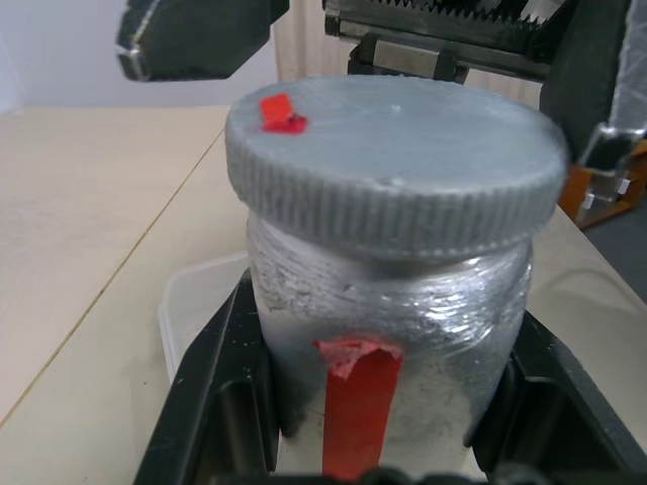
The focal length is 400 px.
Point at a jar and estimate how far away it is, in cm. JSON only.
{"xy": [432, 282], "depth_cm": 5.1}
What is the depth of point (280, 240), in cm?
5.5
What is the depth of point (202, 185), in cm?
40.7
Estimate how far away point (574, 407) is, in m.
0.057
